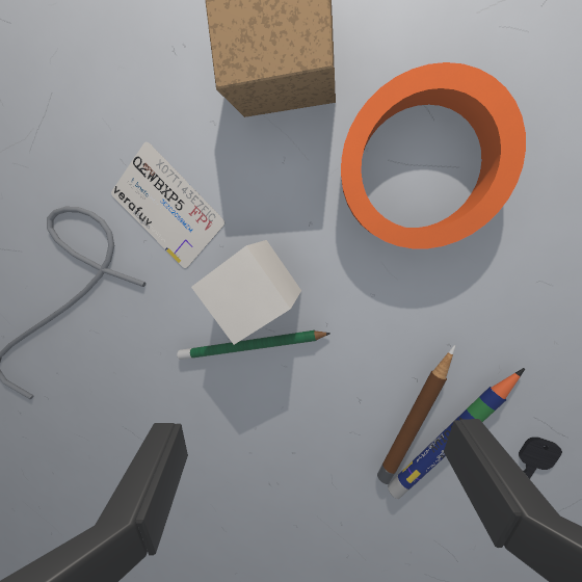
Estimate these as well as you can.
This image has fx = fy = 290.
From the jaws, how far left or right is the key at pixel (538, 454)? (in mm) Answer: 183 millimetres right
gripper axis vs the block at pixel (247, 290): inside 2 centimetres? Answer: no
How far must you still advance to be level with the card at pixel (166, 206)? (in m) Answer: about 0.175 metres
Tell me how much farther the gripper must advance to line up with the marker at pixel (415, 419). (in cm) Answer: about 9.7 centimetres
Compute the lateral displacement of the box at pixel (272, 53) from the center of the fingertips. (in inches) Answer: 0.6 inches left
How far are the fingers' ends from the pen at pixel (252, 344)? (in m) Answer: about 0.152 metres
